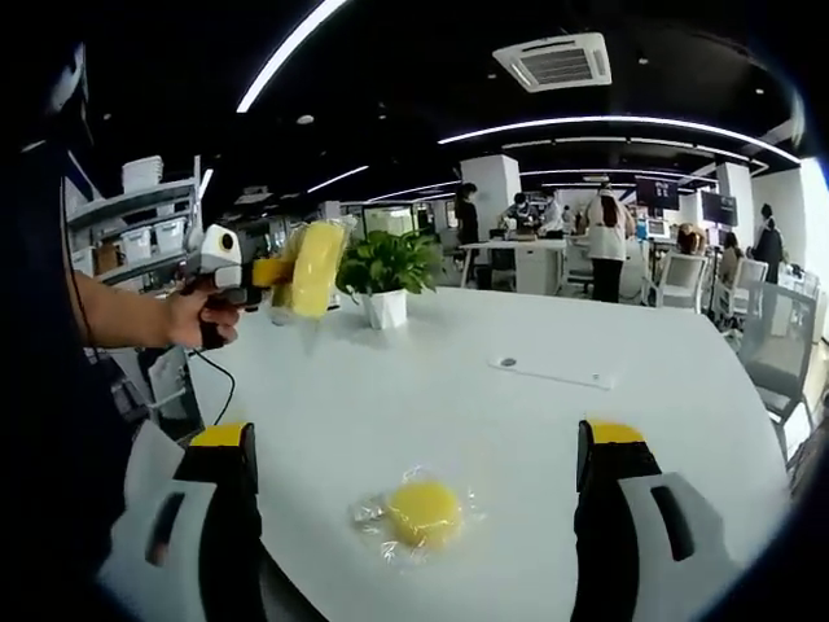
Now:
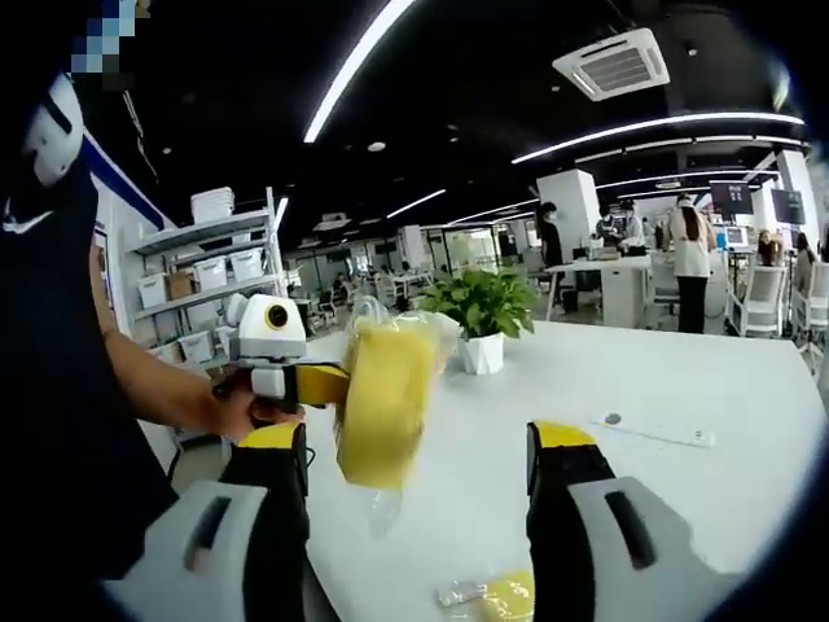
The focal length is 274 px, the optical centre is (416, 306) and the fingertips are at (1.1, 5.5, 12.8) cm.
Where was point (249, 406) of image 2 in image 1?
[200, 311]
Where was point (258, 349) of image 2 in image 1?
[213, 263]
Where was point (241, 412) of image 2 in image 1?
[193, 316]
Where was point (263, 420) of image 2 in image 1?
[210, 322]
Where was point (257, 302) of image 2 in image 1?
[214, 229]
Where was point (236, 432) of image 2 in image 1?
[186, 335]
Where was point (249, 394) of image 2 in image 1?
[203, 297]
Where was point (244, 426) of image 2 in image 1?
[193, 331]
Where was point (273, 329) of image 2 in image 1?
[224, 251]
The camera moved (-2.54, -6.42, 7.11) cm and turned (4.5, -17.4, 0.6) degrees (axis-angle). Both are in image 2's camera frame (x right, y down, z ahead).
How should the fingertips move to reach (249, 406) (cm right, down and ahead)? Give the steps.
In image 1: (200, 311)
Lens distortion: too large to triangulate
Depth ≈ 21.9 cm
Right of the camera ≈ -16.4 cm
Down from the camera ≈ 9.8 cm
From the fingertips = (right, down, depth) - fingertips = (-16.4, 9.8, 21.9) - (1.1, 5.5, 12.8) = (-17.5, 4.3, 9.1) cm
Between the fingers? no
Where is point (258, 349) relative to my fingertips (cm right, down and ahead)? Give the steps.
In image 1: (213, 263)
Lens distortion: too large to triangulate
Depth ≈ 22.6 cm
Right of the camera ≈ -15.0 cm
Down from the camera ≈ 4.1 cm
From the fingertips = (right, down, depth) - fingertips = (-15.0, 4.1, 22.6) - (1.1, 5.5, 12.8) = (-16.1, -1.4, 9.8) cm
Between the fingers? no
